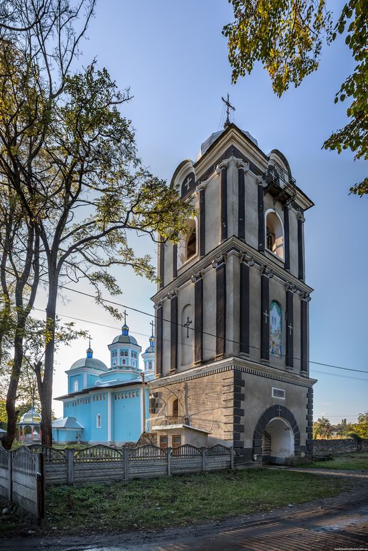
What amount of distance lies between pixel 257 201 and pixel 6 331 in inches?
586

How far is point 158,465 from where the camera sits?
13.1 metres

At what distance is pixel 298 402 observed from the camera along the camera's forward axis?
21.1 meters

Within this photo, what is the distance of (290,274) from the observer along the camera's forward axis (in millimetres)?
22500

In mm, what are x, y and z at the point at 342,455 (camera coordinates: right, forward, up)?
(11090, 26891, -12613)

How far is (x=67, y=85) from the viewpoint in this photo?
1170cm

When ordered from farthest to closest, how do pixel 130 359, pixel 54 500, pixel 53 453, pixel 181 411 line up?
pixel 130 359, pixel 181 411, pixel 53 453, pixel 54 500

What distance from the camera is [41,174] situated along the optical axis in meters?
15.0

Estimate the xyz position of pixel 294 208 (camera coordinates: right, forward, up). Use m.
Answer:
(7.10, 24.59, 4.29)

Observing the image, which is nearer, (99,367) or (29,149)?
(29,149)

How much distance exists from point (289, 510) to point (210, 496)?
2.13 meters

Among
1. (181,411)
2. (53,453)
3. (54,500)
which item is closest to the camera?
(54,500)

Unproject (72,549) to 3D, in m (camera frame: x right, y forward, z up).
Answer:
(-1.80, 6.18, -4.42)

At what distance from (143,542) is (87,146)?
10.9 m

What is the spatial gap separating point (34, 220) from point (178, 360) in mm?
12352

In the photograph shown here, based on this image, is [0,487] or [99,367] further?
[99,367]

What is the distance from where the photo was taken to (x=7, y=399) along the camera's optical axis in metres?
12.9

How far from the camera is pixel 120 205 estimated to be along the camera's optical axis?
14.1 m

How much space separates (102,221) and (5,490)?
883cm

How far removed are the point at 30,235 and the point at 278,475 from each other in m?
13.2

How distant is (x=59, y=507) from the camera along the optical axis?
27.6ft

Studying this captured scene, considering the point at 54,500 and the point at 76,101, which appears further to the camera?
the point at 76,101

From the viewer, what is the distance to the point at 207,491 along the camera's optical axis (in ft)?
35.7
